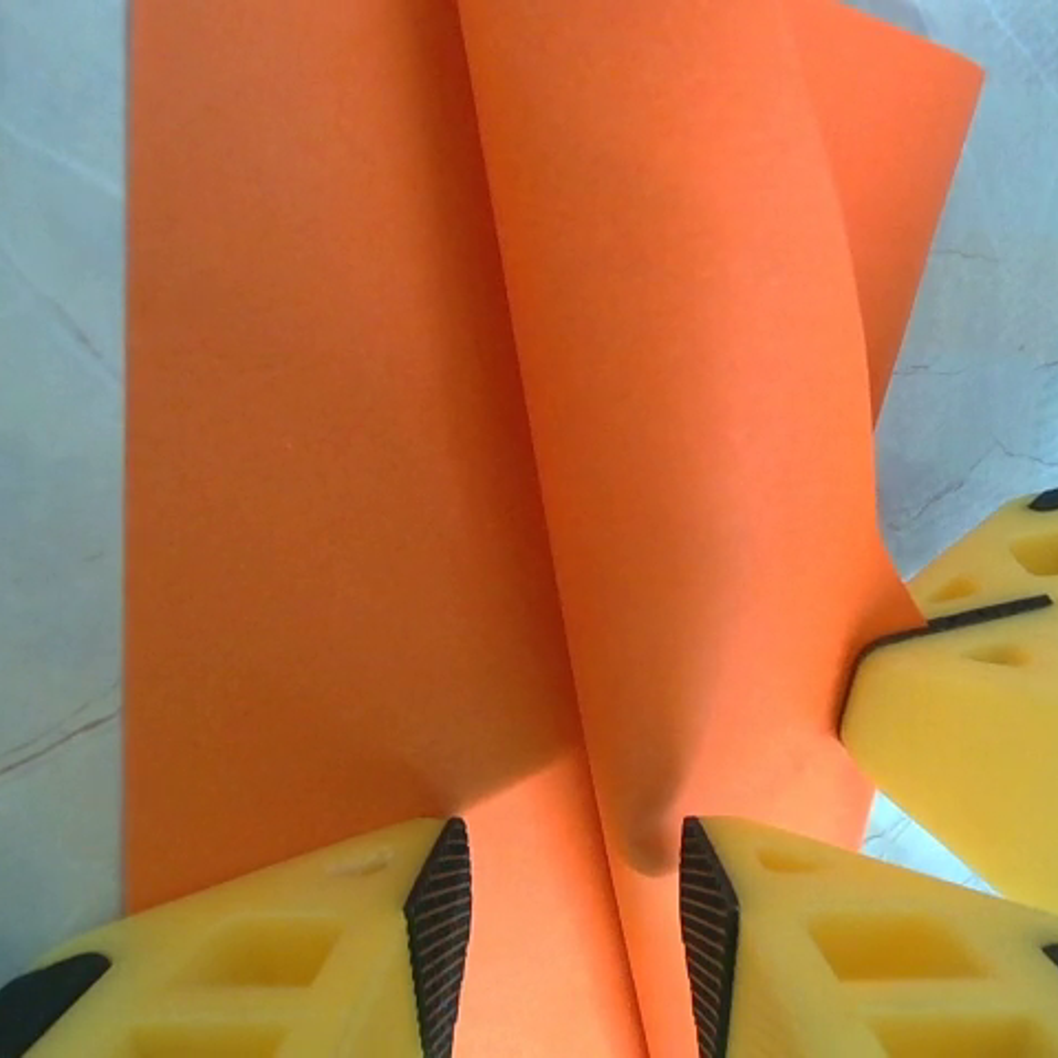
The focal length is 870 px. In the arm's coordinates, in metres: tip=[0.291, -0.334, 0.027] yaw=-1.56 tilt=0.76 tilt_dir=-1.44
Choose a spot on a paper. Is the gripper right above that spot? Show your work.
Paper: pixel (362, 175)
Where the gripper would land: (526, 827)
Offset right in the picture ≈ -0.013 m
Offset up in the picture ≈ 0.068 m
Picture right, in the arm's axes = (cos(yaw), sin(yaw)) = (cos(-1.56), sin(-1.56)) = (0.011, -1.000)
Picture up, in the arm's axes = (-sin(yaw), cos(yaw)) = (1.000, 0.011)
Move = offset right × picture right + offset up × picture up = -0.013 × (0.011, -1.000) + 0.068 × (1.000, 0.011) = (0.068, 0.014) m
New position = tip + move = (0.291, -0.334) + (0.068, 0.014) = (0.359, -0.320) m
Length of the move = √(0.068² + 0.014²) = 0.069 m
Lined up (within 0.02 m)? 0.069 ≥ 0.02, so no
